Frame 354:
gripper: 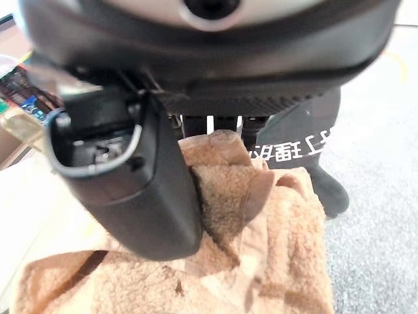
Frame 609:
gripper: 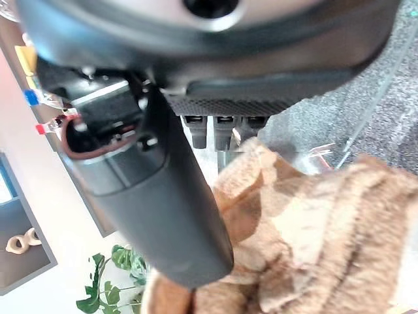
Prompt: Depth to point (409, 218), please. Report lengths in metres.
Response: About 0.094 meters.

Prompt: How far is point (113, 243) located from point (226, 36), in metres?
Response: About 1.681 meters.

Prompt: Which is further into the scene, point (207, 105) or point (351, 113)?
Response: Point (351, 113).

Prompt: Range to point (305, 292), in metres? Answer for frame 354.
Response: About 0.083 meters.

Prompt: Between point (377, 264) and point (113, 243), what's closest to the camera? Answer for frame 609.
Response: Point (377, 264).

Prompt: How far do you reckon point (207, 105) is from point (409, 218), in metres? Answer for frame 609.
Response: About 0.110 meters.

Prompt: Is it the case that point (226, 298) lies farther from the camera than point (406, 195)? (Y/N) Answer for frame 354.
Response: N.

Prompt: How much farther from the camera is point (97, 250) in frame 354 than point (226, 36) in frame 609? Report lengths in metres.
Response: 0.046 meters.

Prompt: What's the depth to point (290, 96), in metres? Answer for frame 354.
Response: About 0.063 meters.

